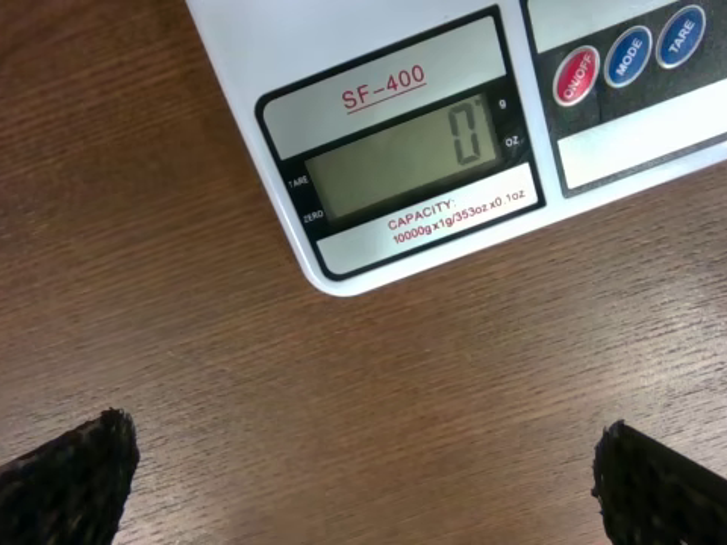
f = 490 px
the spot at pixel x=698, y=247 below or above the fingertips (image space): above
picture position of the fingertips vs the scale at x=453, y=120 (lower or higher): lower
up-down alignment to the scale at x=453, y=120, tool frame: 5.1 cm up
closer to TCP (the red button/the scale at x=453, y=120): the scale
